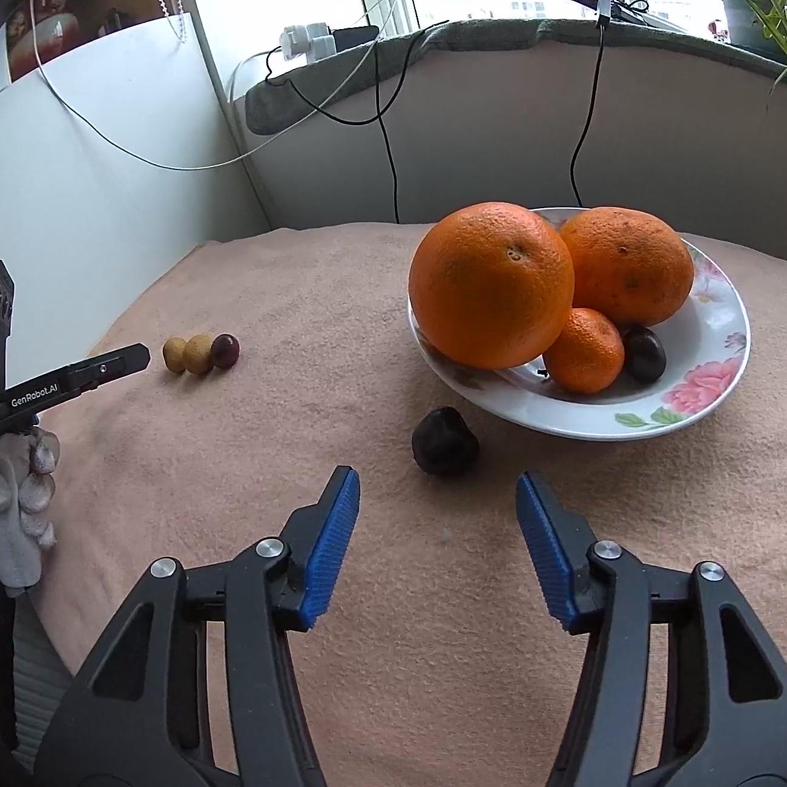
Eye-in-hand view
Operator: Is the dark wrinkled fruit at (x=443, y=444) narrow enough for the fingers, given they open to 0.015 meters? Yes or no?
Robot: No
Operator: In the picture, would the flowered plate at (x=705, y=342) be moved right or left to get to the dark wrinkled fruit at (x=443, y=444)?
Robot: Left
